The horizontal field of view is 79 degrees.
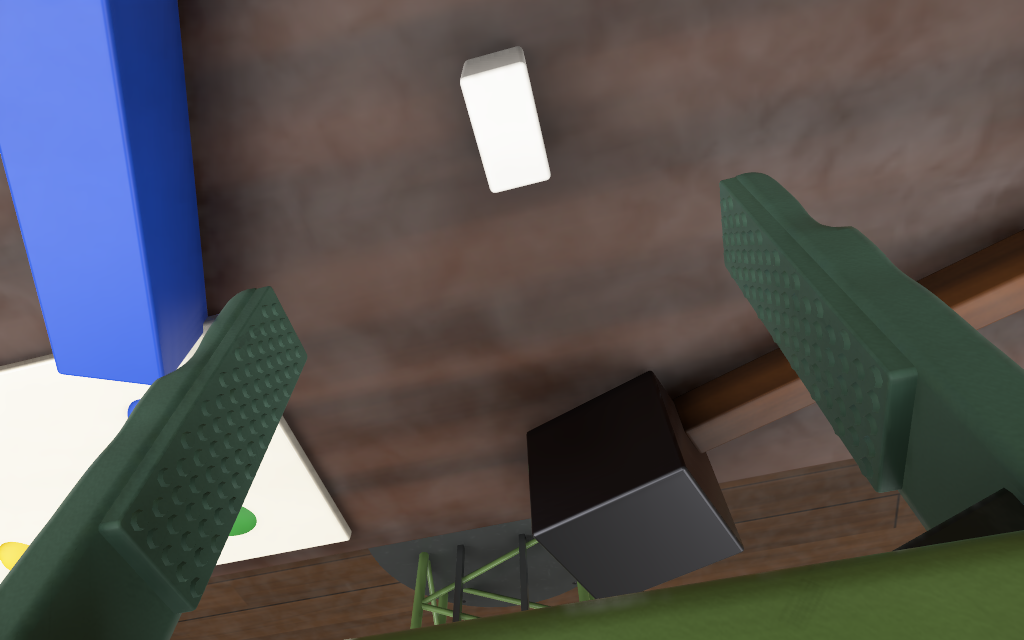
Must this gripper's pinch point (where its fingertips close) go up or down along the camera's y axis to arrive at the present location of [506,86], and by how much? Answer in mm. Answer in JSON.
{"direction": "up", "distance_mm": 71}

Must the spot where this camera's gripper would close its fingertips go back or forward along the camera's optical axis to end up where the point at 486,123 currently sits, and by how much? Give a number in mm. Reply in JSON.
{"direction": "forward", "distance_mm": 77}

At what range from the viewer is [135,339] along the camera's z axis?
0.253 meters

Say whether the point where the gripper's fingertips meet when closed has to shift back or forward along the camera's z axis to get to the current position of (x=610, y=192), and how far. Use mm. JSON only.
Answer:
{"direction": "forward", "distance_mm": 130}

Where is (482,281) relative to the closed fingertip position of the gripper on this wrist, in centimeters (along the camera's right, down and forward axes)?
(-1.1, -0.8, 15.3)

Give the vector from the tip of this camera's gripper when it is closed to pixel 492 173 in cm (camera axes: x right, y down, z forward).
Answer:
(-0.4, -4.5, 8.7)

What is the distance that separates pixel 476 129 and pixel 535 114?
0.022 meters

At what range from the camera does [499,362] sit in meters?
0.325

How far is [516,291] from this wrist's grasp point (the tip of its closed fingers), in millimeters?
157

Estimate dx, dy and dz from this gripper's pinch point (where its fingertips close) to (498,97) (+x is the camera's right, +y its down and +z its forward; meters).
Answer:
(-0.001, -0.068, 0.073)

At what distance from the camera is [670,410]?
1.029ft

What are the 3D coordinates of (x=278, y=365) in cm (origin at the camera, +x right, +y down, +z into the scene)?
(-5.3, 1.0, 14.1)

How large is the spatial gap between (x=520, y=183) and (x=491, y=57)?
1.92 inches

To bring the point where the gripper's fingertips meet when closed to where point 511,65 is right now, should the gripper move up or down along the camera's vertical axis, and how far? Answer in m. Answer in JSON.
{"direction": "up", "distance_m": 0.078}

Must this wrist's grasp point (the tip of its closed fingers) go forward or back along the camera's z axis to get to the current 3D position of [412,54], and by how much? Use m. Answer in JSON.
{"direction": "forward", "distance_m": 0.098}

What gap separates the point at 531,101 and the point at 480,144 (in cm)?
2.4

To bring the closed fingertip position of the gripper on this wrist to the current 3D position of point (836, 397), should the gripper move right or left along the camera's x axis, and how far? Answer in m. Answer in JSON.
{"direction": "right", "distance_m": 0.053}

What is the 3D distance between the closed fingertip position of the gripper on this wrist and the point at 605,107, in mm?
141

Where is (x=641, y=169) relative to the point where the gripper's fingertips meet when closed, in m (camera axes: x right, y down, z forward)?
(0.060, -0.056, 0.125)

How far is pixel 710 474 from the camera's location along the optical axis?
1.067ft
